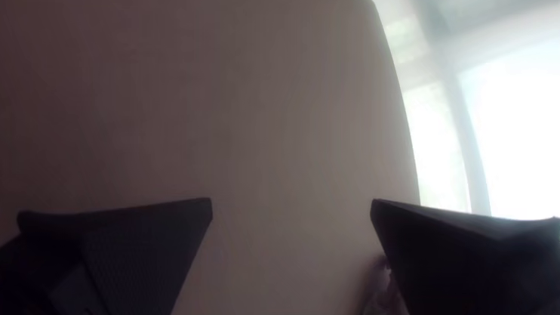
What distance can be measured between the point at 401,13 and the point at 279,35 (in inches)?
37.67

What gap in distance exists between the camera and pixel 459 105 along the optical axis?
662 millimetres

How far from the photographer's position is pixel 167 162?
0.380 ft

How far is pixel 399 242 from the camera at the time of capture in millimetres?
79

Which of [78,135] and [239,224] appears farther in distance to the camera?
[239,224]

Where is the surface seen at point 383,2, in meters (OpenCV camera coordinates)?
(0.456, -0.683, 0.934)

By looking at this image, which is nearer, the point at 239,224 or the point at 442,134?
the point at 239,224

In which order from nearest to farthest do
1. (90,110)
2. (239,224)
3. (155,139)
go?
(90,110)
(155,139)
(239,224)

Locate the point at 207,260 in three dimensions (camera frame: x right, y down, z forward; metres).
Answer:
(-0.037, 0.052, 0.121)

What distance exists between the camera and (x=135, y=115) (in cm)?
10.7

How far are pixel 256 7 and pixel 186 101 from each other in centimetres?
11.9

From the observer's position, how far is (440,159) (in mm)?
674

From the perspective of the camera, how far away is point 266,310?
0.465 feet

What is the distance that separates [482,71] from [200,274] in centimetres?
91.7

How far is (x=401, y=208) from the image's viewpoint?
0.078 m

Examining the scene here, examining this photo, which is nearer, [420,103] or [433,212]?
[433,212]

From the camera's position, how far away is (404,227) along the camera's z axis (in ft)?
0.250

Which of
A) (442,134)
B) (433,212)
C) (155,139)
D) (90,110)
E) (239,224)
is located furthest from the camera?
(442,134)

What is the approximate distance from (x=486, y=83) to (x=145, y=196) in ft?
2.964

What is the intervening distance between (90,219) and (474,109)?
87.6 cm

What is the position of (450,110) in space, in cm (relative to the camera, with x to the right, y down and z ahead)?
(53.5, -14.0, 68.1)

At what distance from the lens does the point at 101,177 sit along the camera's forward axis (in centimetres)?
9.1

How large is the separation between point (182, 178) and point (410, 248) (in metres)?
0.103
